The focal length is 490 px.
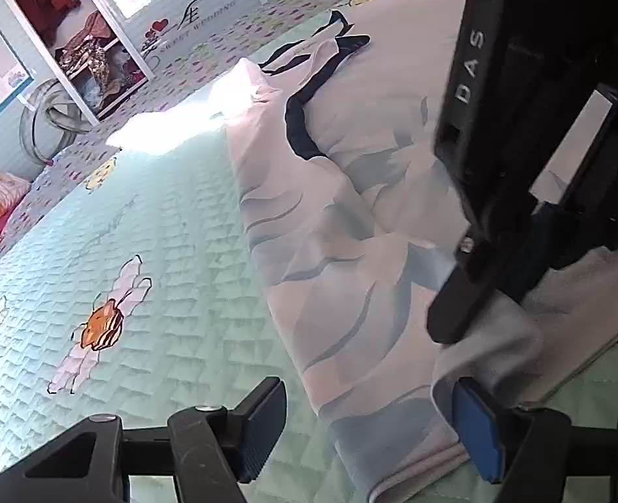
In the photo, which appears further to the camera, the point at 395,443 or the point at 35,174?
the point at 35,174

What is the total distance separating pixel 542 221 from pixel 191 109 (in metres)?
0.719

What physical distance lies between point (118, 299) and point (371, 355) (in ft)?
0.926

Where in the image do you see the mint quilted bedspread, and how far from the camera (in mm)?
(161, 218), 476 mm

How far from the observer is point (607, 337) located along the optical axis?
0.473 ft

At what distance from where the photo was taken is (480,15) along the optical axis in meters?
0.105

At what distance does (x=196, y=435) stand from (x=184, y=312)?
237mm

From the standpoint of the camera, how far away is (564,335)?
155mm

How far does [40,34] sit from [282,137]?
231.6 cm

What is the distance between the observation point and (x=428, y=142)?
0.993 ft

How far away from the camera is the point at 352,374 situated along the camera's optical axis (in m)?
0.198

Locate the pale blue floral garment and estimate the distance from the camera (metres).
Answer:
[337,218], 0.271 metres

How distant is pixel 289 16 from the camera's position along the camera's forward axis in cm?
103.4

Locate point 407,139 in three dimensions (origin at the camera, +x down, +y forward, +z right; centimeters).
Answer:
(-7.7, 32.0, 6.6)

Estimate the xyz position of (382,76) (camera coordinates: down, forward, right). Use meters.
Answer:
(-0.164, 0.429, 0.065)

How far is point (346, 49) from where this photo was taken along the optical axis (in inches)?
21.07

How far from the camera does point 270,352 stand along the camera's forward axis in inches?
9.59

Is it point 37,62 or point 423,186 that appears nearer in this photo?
point 423,186

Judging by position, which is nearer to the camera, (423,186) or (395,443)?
(395,443)
